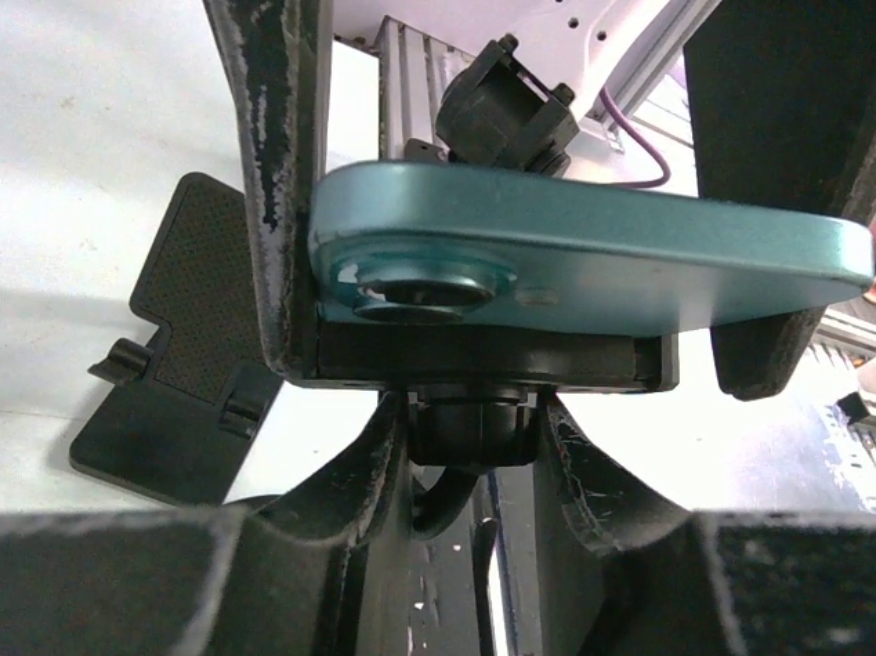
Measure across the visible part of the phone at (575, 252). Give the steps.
Physical span ≈ 6.4 cm
Edge pixels: (308, 238), (872, 268)
Span in pixels = √((872 − 308)² + (268 − 238)²) = 565 px
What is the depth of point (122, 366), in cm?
25.2
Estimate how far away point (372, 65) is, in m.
0.58
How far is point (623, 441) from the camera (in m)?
0.44
